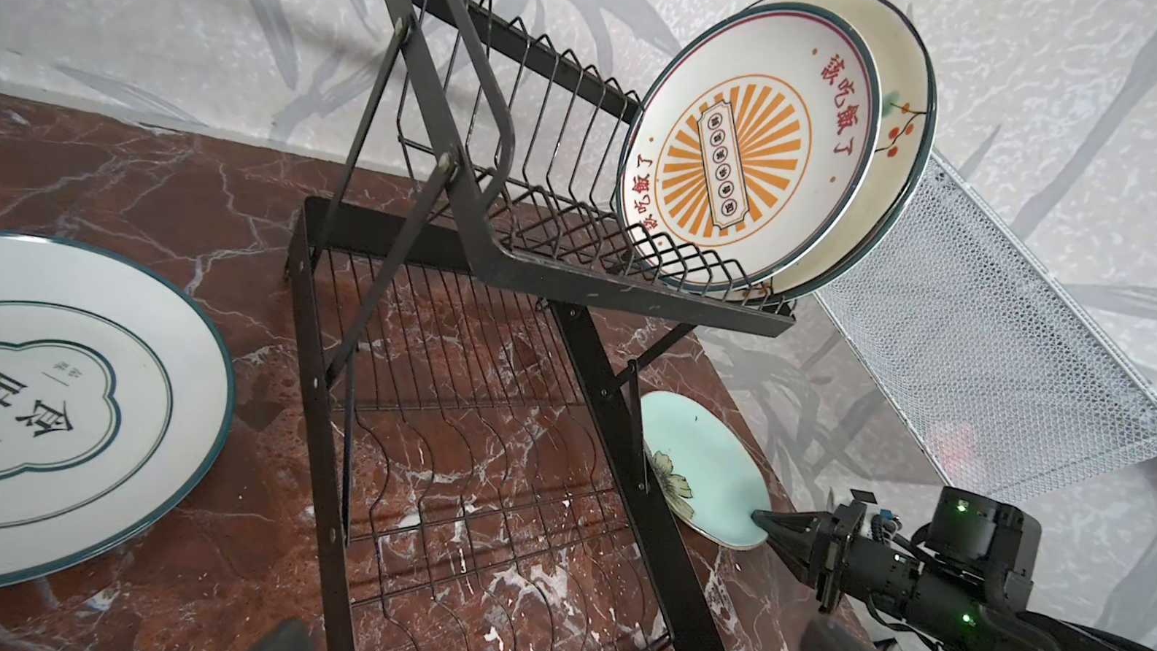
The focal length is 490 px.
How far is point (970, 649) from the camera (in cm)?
40.8
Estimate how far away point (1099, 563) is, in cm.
54.3
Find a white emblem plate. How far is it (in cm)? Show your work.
Location: (10, 409)
Opposite edges: (46, 239), (46, 574)
Size in pixels = 574 - 239 = 335 px
Actual size ≈ 19.3 cm
Depth = focal length * actual size / size in pixels = 490 * 19.3 / 335 = 28.2 cm
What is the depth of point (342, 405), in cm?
39.1
